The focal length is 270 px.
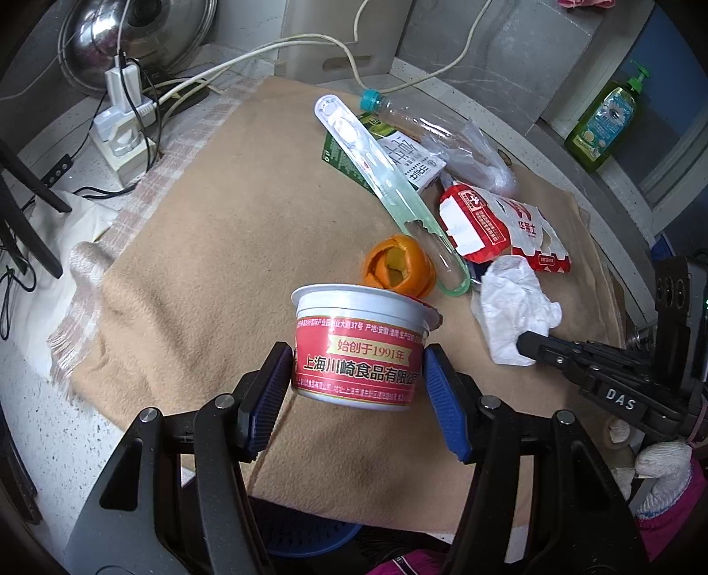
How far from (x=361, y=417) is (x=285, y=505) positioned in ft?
0.251

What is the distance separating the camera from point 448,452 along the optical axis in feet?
0.494

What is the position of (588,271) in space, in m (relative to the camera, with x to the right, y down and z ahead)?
(0.341, -0.013, 0.292)

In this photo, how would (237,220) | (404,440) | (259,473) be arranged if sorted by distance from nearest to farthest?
(259,473) → (404,440) → (237,220)

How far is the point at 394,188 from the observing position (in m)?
0.220

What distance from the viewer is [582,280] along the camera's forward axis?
11.00 inches

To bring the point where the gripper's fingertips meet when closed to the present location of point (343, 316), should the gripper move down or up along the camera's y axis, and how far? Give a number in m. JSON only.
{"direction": "up", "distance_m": 0.021}

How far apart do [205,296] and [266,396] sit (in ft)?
0.392

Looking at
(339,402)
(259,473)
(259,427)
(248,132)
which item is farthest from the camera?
(248,132)

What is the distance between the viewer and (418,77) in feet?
1.485

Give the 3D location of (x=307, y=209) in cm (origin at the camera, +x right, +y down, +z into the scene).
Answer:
(-4.1, -6.1, 22.8)

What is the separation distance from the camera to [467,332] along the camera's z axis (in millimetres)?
206

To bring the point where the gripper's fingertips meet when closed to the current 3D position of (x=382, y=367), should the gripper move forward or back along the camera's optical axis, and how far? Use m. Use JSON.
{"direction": "back", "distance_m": 0.033}

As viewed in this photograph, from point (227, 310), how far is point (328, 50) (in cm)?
43.1

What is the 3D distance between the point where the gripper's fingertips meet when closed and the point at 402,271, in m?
0.078

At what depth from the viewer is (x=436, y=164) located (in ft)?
0.798

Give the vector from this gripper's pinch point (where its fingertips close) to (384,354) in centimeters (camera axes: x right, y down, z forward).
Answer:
(1.1, -0.7, -3.2)

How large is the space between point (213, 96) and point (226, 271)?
32.0cm

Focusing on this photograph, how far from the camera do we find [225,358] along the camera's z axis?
0.154 m

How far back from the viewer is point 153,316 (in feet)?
0.461

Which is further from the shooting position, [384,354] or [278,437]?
[278,437]

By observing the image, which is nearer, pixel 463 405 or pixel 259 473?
pixel 463 405

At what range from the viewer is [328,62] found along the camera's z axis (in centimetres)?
35.5

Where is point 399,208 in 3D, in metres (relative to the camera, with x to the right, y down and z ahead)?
(0.037, -0.061, 0.223)

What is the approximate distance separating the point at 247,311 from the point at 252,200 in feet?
0.334

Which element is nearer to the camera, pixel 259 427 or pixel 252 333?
pixel 259 427

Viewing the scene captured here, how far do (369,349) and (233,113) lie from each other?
1.083ft
